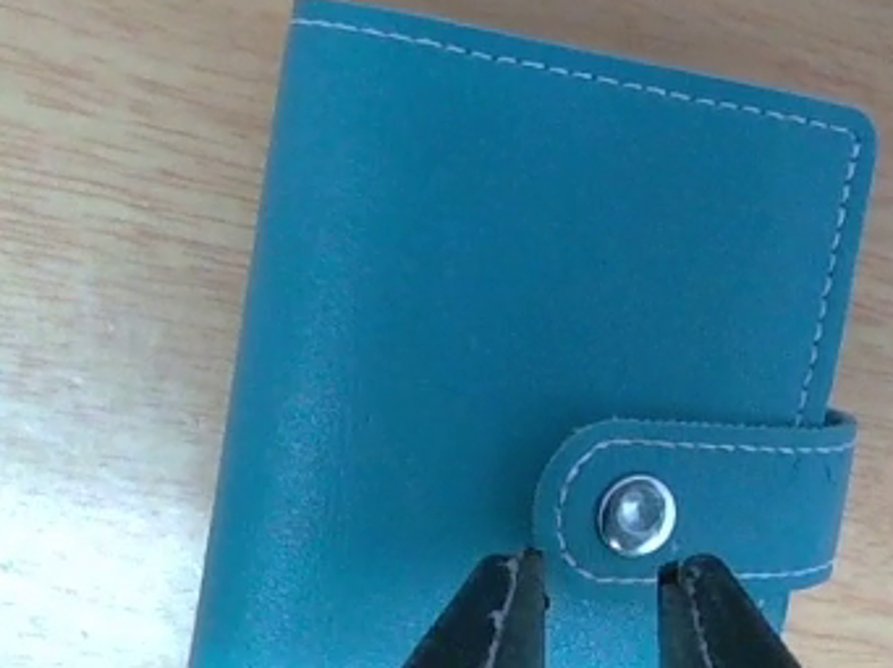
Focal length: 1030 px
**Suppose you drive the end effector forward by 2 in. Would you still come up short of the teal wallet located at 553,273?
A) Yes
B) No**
B

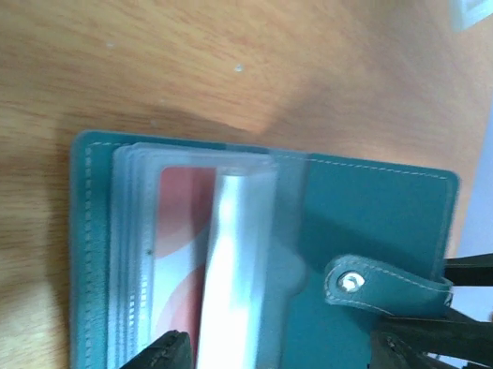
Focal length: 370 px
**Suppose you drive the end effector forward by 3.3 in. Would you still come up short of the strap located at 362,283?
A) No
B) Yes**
A

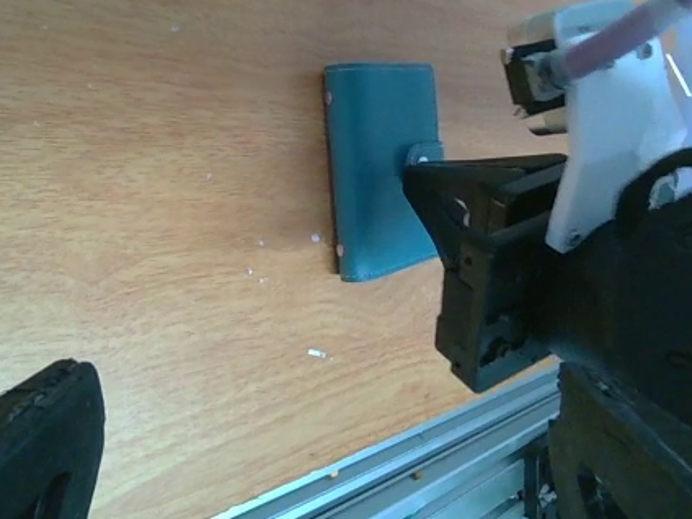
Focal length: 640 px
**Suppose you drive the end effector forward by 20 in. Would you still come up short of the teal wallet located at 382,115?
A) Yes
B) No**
B

